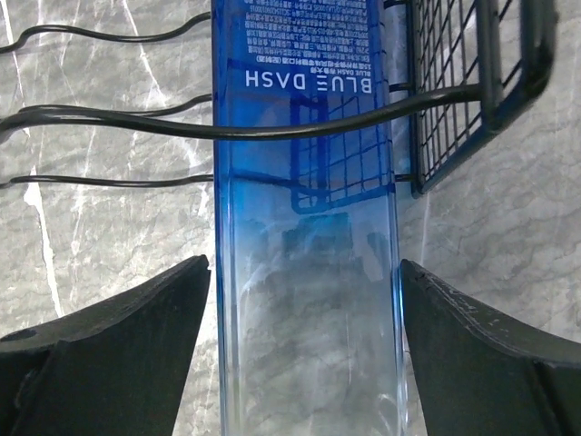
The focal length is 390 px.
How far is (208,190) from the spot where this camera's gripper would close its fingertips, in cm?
8.4

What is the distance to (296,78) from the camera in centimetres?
12.4

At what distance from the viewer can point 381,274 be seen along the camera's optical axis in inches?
4.89

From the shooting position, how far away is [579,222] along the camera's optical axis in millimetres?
178

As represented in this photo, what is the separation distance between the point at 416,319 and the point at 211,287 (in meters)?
0.117

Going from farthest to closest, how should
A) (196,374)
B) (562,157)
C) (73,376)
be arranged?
(196,374) > (562,157) > (73,376)

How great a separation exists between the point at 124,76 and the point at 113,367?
0.595ft

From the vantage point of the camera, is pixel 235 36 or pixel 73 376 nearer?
pixel 73 376

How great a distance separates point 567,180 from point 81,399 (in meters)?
0.209

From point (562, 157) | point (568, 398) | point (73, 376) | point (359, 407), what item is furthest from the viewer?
point (562, 157)

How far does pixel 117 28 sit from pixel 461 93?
0.700 ft

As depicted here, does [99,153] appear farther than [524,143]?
Yes

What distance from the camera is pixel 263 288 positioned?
121mm

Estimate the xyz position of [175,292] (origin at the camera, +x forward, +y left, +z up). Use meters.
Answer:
(0.118, 0.034, -0.022)

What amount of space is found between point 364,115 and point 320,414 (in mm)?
90

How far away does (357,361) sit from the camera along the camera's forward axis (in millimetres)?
120

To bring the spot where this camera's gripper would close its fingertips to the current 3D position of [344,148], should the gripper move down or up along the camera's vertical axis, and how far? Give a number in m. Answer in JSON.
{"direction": "up", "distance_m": 0.040}

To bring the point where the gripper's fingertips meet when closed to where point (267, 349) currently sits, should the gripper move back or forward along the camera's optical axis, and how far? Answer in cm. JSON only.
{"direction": "back", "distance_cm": 3.0}

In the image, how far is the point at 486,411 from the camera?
0.070 meters

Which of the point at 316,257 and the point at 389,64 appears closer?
the point at 316,257

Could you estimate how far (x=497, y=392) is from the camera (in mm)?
65

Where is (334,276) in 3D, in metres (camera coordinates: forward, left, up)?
(0.122, -0.014, -0.018)

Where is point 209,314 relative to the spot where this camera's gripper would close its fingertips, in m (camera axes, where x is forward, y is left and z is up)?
(0.057, 0.047, -0.032)

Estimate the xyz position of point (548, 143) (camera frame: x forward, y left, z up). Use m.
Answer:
(0.182, -0.126, 0.037)

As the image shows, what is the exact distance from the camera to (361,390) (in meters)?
0.120

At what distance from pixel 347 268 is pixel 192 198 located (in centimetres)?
11.5

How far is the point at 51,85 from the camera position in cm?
22.7
